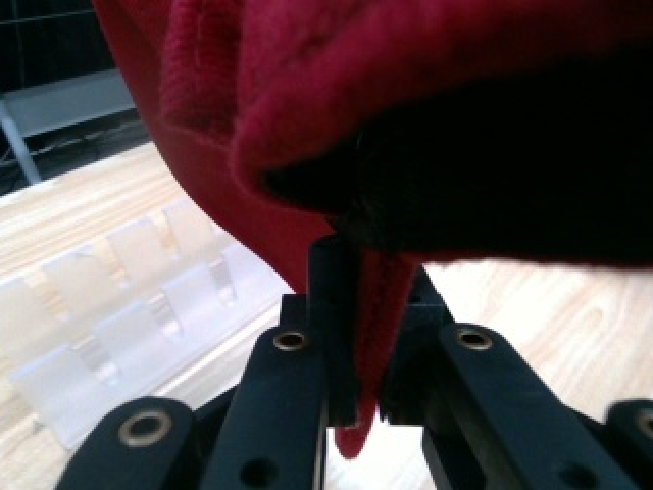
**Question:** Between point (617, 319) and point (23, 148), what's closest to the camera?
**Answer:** point (617, 319)

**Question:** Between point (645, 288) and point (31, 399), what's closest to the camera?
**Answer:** point (31, 399)

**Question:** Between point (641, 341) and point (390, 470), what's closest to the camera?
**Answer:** point (390, 470)

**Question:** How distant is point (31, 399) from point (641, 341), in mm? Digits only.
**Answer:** 350

